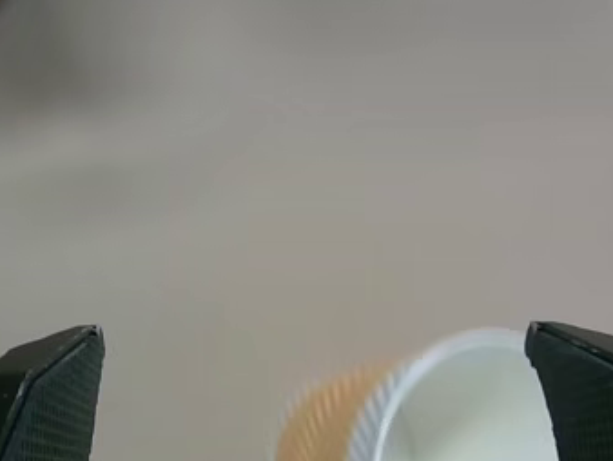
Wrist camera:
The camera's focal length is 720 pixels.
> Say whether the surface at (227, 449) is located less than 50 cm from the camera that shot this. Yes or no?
Yes
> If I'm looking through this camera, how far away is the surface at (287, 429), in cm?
23.9 cm
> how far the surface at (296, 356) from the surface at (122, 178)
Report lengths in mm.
85 mm
